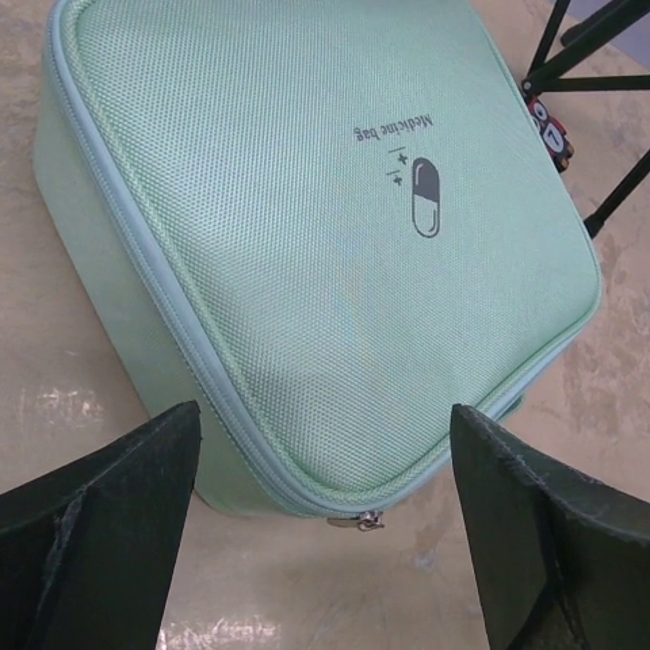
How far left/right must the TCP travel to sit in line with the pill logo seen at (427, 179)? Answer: right: 4.5 centimetres
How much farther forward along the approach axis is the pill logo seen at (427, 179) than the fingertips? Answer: ~14.0 centimetres
